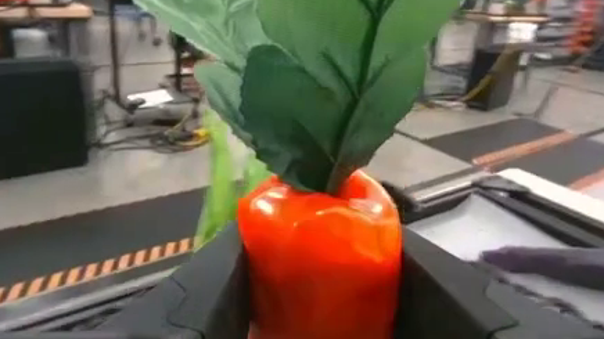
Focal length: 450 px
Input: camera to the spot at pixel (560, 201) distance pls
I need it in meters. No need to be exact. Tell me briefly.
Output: 0.6 m.
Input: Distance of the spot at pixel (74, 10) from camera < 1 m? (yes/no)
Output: no
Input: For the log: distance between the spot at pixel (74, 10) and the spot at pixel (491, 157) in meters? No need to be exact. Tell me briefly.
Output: 2.7 m or so.
